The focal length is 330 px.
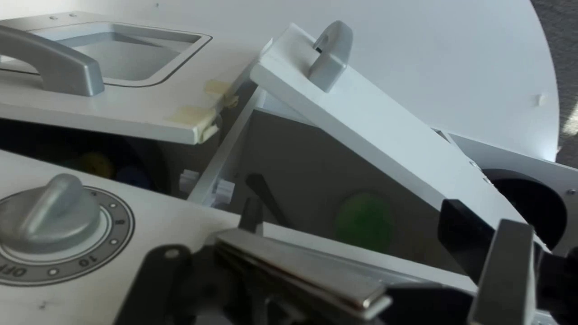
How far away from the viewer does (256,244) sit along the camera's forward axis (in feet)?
0.336

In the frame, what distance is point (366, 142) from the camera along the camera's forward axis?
0.179 meters

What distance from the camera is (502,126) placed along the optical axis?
0.504 m

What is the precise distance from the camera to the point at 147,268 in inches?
3.67

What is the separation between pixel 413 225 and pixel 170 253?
326mm

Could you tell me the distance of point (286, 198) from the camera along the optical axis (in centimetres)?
38.2

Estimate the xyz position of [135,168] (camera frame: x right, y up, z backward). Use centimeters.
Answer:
(-13.7, -0.3, -29.4)

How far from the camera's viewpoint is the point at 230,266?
10.6 centimetres

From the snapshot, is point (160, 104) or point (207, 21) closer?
point (160, 104)

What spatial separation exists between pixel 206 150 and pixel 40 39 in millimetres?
163

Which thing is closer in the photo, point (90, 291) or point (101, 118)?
point (90, 291)

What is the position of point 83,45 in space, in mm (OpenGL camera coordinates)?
(-210, 121, -337)

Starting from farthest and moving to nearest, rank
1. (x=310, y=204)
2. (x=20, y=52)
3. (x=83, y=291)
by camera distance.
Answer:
(x=310, y=204), (x=20, y=52), (x=83, y=291)

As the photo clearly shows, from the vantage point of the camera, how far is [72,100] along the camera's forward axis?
174mm

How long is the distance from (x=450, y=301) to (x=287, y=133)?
0.274 m

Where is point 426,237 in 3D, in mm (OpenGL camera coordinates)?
(153, -83, -374)

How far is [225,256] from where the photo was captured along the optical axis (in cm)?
10.7

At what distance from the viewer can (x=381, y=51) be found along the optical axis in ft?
1.532

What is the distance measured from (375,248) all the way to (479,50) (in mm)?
321

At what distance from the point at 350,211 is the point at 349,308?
289 millimetres

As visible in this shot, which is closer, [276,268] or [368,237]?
[276,268]

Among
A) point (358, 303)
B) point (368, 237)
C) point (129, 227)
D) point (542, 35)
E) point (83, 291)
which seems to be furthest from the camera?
point (542, 35)

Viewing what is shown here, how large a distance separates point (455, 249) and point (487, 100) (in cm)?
42.8
